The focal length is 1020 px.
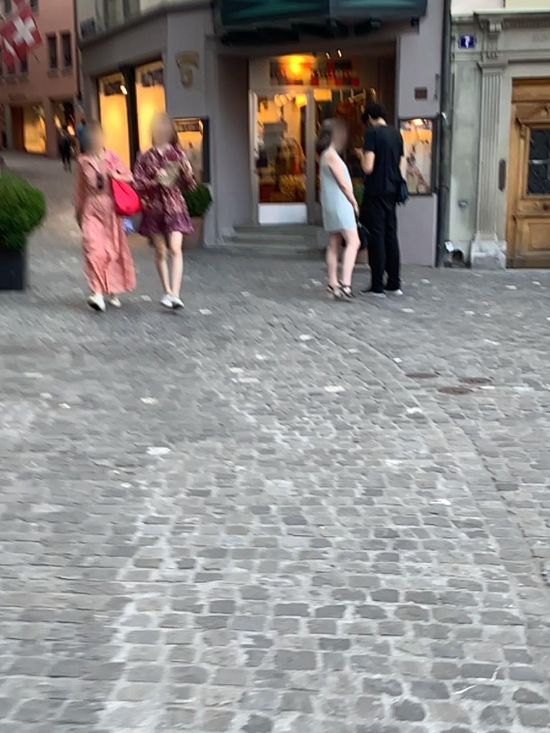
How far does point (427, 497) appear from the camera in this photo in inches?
156

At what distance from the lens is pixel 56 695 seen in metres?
2.44

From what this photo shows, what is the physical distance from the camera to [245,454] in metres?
4.53

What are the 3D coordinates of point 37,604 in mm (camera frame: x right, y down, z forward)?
(-691, 692, 2954)

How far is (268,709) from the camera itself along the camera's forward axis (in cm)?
240

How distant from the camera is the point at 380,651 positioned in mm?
2699

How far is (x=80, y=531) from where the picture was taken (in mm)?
3551

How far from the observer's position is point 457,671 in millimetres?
2595

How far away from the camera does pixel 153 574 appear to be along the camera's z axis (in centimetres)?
319

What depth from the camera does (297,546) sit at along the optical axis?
3.44 metres
